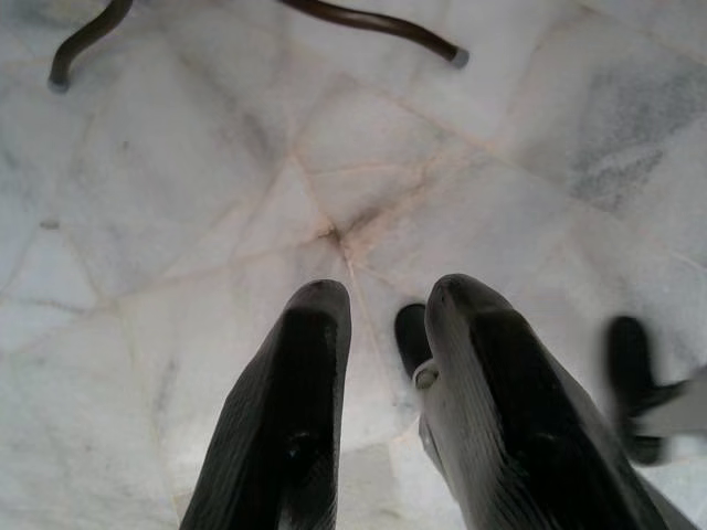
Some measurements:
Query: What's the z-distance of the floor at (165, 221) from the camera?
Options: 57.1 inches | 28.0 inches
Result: 28.0 inches
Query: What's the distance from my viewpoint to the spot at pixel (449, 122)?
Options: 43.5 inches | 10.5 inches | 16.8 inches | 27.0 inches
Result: 27.0 inches
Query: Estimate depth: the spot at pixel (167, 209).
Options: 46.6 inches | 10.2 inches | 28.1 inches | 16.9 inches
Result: 28.1 inches
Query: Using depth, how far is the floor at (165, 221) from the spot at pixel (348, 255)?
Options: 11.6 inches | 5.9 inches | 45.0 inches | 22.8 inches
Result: 11.6 inches
